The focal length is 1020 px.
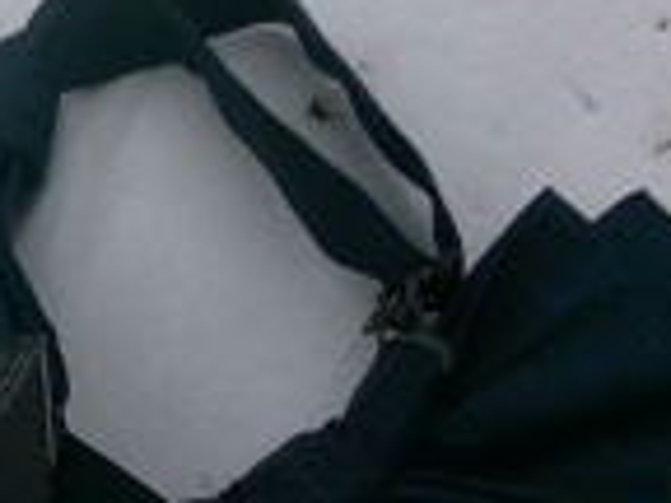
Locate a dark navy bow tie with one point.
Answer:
[407, 449]

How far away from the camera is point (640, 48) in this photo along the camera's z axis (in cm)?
15.7

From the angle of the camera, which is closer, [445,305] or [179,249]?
[445,305]

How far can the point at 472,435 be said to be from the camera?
12.1cm

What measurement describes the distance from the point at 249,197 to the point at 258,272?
1.3cm

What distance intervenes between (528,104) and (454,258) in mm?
33

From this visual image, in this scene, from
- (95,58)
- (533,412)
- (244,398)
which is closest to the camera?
(533,412)

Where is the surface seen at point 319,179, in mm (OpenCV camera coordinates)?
(-3, -10, 149)

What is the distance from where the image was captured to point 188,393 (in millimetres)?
144

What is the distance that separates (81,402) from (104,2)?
6.1cm

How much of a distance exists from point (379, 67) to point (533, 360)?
63 millimetres

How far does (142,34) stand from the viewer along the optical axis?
0.531 feet

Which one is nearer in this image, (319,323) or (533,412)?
(533,412)

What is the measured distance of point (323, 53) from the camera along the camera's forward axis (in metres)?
0.159

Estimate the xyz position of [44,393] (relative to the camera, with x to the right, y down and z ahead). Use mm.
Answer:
(-29, 14, 98)

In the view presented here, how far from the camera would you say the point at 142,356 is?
147mm

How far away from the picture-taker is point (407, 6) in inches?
6.51

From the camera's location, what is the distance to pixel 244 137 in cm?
15.5
